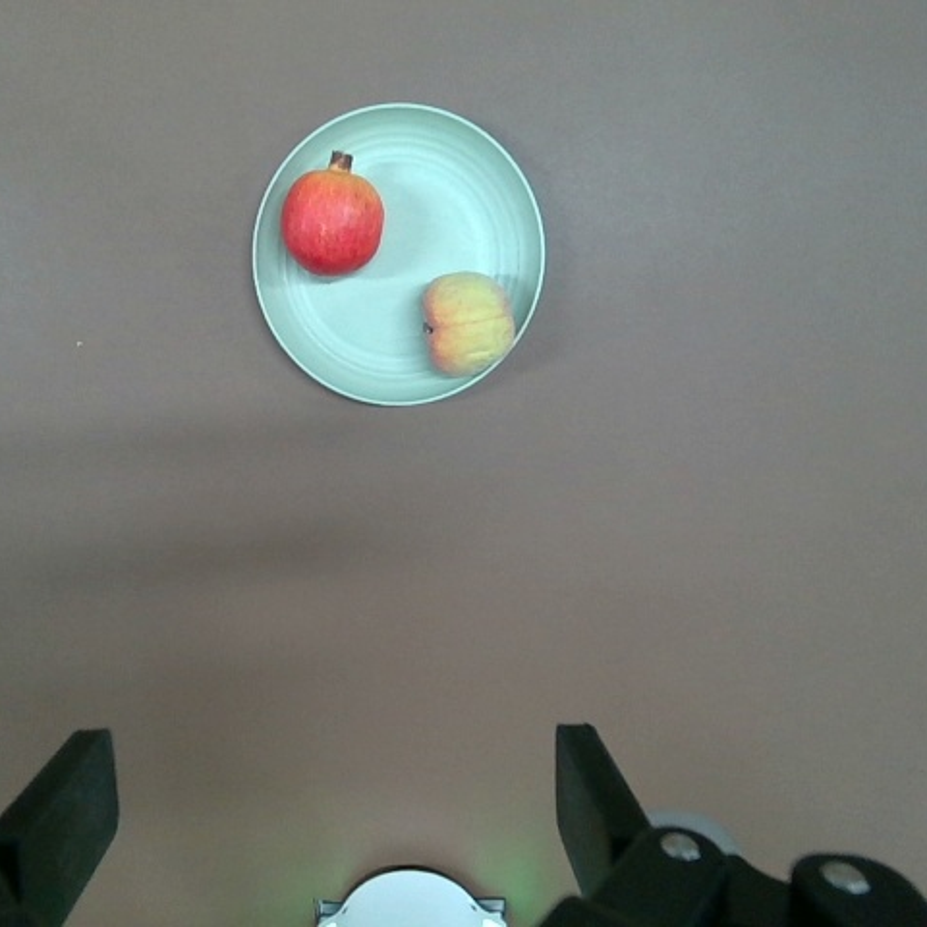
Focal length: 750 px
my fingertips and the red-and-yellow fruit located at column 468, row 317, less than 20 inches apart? yes
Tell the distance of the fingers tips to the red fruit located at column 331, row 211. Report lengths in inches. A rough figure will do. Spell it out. sixteen inches
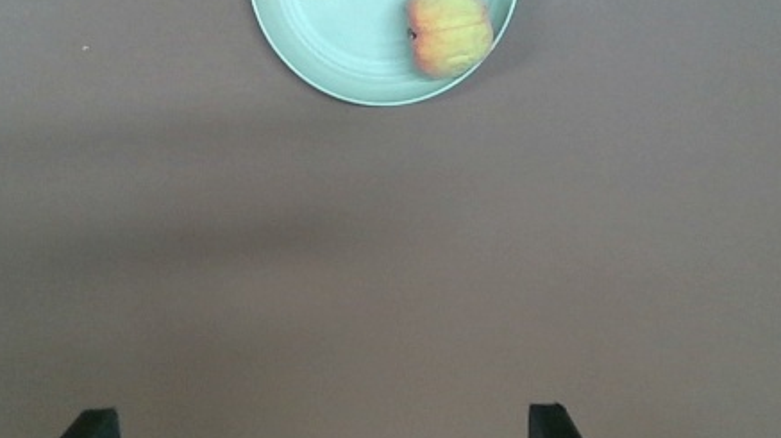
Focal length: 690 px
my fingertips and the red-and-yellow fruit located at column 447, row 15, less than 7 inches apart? no
